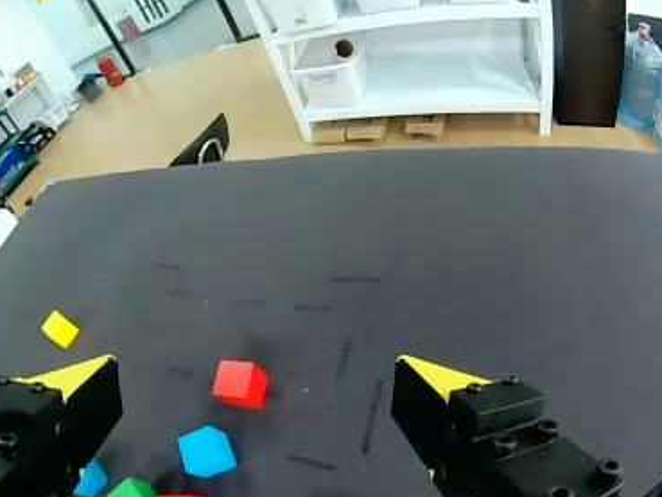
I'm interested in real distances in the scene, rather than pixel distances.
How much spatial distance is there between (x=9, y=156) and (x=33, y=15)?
86.81 inches

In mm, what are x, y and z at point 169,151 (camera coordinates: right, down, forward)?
(-994, -605, 2154)

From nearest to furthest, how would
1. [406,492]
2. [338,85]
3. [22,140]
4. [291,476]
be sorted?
1. [406,492]
2. [291,476]
3. [338,85]
4. [22,140]

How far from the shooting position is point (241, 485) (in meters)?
0.240

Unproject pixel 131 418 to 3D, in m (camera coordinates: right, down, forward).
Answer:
(-0.178, 0.163, 0.291)

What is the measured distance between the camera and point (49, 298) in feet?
1.412

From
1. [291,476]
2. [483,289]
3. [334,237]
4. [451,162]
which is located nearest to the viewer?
[291,476]

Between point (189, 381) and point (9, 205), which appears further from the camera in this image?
point (9, 205)

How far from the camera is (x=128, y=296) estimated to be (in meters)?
0.394

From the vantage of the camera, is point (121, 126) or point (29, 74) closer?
point (121, 126)

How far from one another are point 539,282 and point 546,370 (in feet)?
0.253

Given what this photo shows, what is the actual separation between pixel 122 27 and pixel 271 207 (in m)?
4.467

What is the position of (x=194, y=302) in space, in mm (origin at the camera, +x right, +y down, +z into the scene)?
(-137, 56, 366)

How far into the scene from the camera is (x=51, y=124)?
342.1cm

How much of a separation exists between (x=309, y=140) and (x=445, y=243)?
5.106 feet

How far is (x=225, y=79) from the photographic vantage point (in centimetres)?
265.8

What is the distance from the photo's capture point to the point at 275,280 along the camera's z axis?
0.359 meters

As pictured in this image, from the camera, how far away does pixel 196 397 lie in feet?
0.974

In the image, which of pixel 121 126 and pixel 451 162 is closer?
pixel 451 162

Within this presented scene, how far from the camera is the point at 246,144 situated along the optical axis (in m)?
1.940

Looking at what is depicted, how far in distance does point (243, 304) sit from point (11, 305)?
1.423ft

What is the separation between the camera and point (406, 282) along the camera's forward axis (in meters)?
0.323

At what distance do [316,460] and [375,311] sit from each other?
0.129 meters
